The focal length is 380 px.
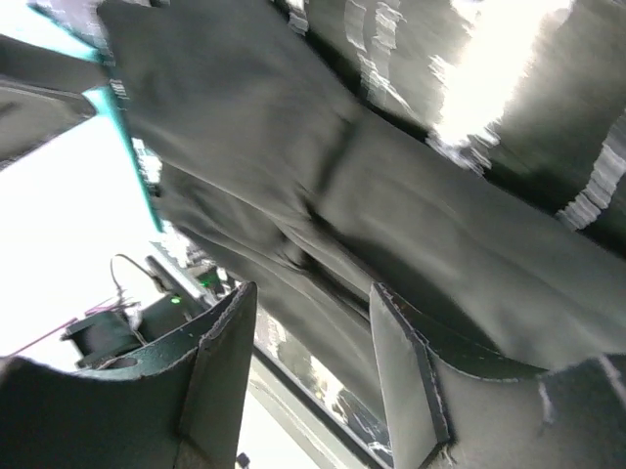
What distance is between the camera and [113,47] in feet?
0.847

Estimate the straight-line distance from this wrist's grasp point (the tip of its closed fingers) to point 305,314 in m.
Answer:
0.166

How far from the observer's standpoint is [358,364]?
11.39 inches

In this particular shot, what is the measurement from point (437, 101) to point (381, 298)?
7.9cm

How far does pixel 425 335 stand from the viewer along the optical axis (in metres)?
0.090

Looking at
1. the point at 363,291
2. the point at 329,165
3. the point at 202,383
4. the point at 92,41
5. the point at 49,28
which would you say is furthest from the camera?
the point at 49,28

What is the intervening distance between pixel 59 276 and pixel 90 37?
1.766 feet

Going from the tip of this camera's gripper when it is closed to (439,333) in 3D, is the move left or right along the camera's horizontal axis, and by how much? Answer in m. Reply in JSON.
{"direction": "right", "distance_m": 0.031}

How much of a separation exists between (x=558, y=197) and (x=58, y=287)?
851 millimetres

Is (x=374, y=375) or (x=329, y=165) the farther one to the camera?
(x=374, y=375)

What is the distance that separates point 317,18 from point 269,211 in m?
0.101

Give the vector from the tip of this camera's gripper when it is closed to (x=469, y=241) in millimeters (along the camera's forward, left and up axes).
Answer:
(14, -67, 18)

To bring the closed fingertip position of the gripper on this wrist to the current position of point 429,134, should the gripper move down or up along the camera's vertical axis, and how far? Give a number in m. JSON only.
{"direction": "up", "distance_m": 0.062}

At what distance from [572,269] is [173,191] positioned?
1.095ft

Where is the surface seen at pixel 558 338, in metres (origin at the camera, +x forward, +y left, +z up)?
(0.158, -0.101, -0.042)

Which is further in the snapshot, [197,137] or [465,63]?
[197,137]

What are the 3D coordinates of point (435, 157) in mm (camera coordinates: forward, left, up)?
(155, -48, 33)

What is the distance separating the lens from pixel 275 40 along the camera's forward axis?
0.625 feet

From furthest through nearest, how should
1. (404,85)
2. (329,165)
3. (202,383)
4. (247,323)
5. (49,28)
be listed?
(49,28) > (329,165) > (404,85) > (247,323) > (202,383)

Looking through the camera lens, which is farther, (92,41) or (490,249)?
(92,41)

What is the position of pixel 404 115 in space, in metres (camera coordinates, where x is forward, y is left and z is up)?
(0.160, -0.037, 0.052)

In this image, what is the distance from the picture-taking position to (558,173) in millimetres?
129

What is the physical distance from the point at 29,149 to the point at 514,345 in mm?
271

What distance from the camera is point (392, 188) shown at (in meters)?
0.172

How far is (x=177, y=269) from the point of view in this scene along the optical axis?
0.521 metres

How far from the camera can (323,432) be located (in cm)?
41.4

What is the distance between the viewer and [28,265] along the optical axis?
66.9cm
